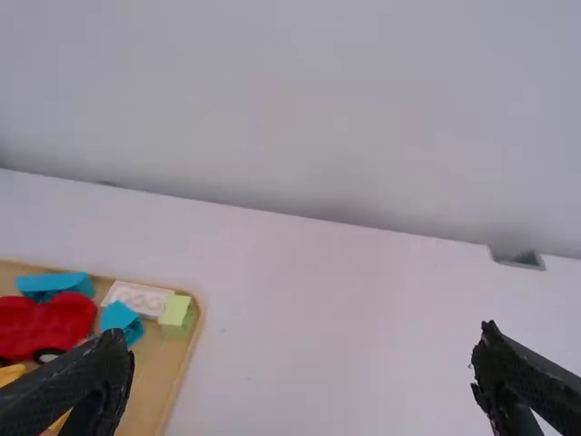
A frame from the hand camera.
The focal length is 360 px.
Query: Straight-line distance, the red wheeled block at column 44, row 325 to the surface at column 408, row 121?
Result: 0.421 m
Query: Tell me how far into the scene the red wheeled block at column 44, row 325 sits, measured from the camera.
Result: 0.316 m
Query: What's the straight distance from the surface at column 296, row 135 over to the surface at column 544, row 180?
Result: 0.307 m
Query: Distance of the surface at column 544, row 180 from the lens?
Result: 0.428 m
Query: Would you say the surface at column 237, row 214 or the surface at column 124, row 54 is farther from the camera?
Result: the surface at column 237, row 214
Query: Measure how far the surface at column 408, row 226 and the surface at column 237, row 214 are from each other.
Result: 0.240 m
